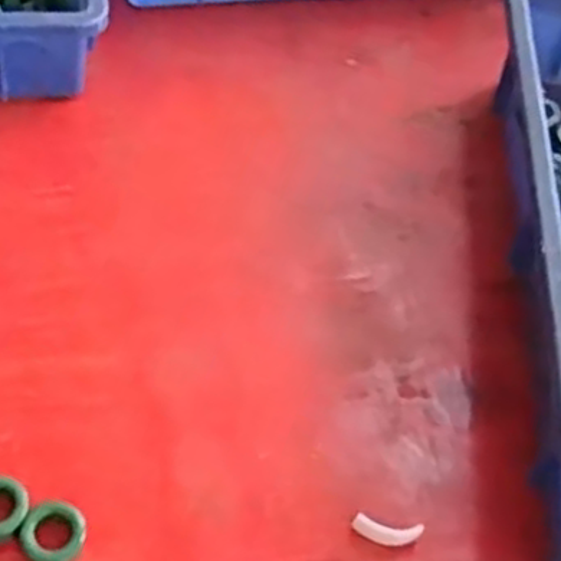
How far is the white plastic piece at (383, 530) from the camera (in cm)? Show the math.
Endpoints: (350, 524), (421, 536)
Physical size: about 3.6 cm
Size in the image = sqrt((421 - 350)^2 + (536 - 524)^2) = 72 px
Focal length: about 940 px
Depth = focal length * physical size / size in the image = 940 * 3.6 / 72 = 47.0 cm
